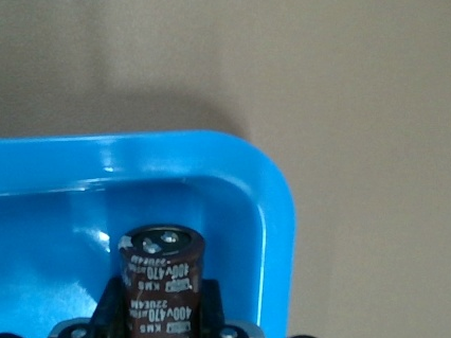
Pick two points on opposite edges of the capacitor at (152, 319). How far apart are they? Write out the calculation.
True size ≈ 2.3 cm
Edges: (127, 319), (197, 319)
Size in the image = 197 - 127 = 70 px
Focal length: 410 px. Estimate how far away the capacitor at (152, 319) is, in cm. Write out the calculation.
Depth = focal length × true size / size in the image = 410 × 2.3 / 70 = 13.5 cm
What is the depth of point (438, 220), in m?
0.204
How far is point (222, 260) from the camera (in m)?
0.154
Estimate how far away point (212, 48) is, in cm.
14.7
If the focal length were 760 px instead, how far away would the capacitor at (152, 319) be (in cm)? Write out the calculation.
Depth = focal length × true size / size in the image = 760 × 2.3 / 70 = 25.0 cm
